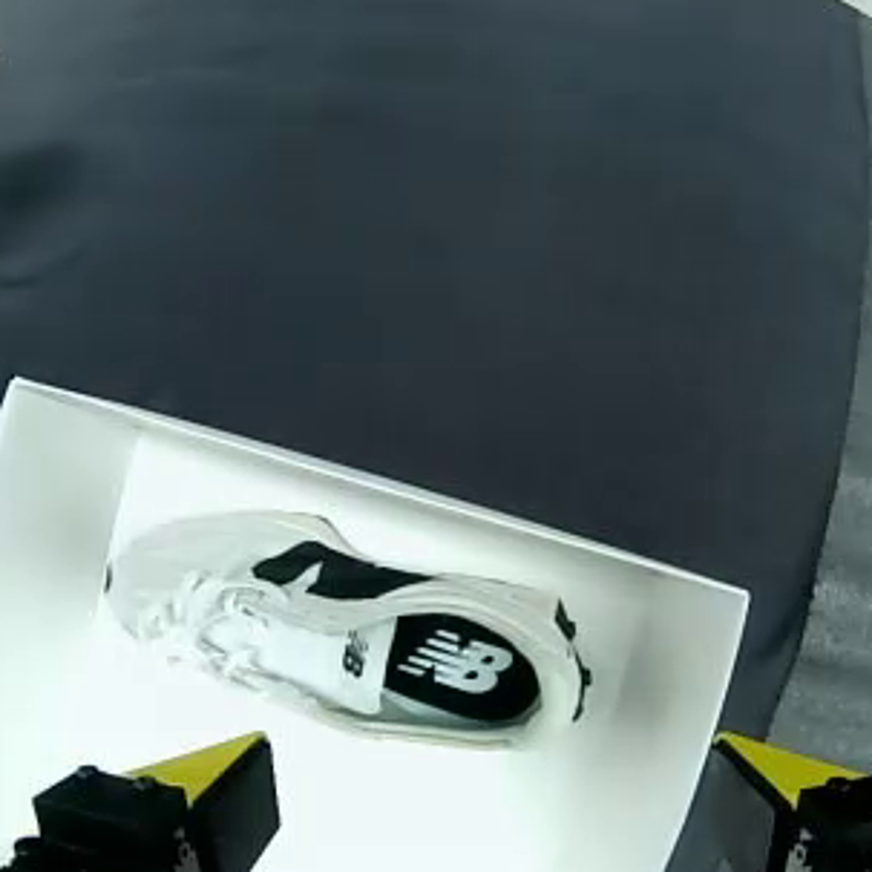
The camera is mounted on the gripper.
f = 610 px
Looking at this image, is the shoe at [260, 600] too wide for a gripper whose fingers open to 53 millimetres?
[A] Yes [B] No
A
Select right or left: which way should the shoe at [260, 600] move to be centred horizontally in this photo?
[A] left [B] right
B
